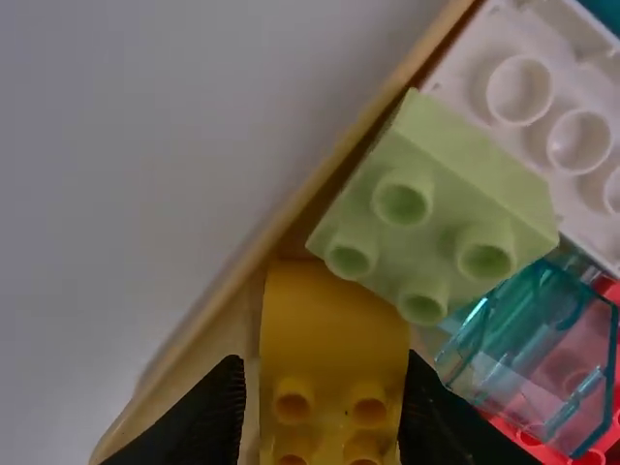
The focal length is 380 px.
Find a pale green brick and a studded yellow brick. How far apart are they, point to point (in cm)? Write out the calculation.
Pale green brick: pixel (436, 207), depth: about 6.6 cm
Studded yellow brick: pixel (334, 333), depth: about 8.1 cm
Offset in the image plane: about 3.1 cm
Depth offset = 8.1 - 6.6 = 1.5 cm
Distance = sqrt(offset in the image plane^2 + depth offset^2) = sqrt(3.1^2 + 1.5^2) = 3.4 cm
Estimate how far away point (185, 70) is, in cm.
9.1
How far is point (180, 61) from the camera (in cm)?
9.0
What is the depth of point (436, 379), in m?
0.075
